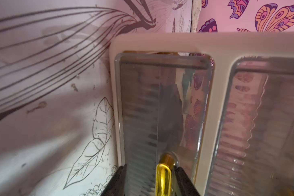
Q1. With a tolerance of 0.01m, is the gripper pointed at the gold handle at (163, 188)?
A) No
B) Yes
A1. A

